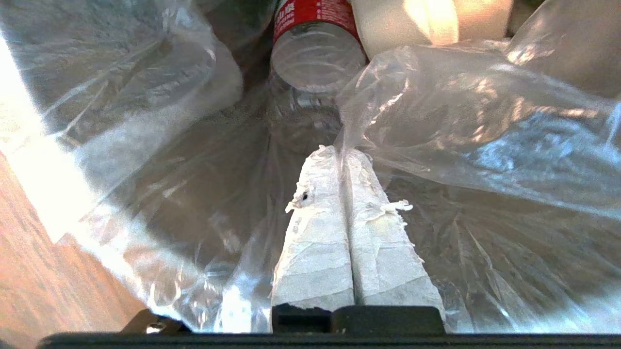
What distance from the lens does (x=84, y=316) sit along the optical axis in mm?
798

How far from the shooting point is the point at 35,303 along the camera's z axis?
2.687ft

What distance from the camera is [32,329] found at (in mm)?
888

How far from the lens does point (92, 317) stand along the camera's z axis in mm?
790

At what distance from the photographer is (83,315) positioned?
79.6 cm

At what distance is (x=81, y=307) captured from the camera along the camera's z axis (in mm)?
781

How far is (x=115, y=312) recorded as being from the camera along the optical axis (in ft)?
2.473

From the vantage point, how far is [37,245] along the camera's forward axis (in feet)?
2.300
